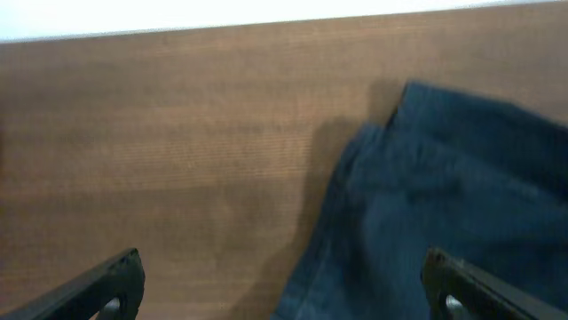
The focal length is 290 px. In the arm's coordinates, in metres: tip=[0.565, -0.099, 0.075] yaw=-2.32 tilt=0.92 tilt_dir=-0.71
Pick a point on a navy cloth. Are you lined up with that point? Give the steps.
Navy cloth: pixel (448, 181)
Spot straight below the gripper: (288, 279)
Error right in the picture ≈ 0.102 m
Error up in the picture ≈ 0.058 m
Picture right, in the arm's axes = (cos(yaw), sin(yaw)) = (cos(-2.32), sin(-2.32)) = (-0.681, -0.732)
Picture up, in the arm's axes = (-sin(yaw), cos(yaw)) = (0.732, -0.681)
Move = error right · picture right + error up · picture up = 0.102 · (-0.681, -0.732) + 0.058 · (0.732, -0.681) = (-0.027, -0.114) m
New position = tip + move = (0.565, -0.099) + (-0.027, -0.114) = (0.538, -0.213) m
Distance to move = √((-0.027)² + (-0.114)²) = 0.117 m
Lined up (within 0.02 m)? 0.117 ≥ 0.02, so no
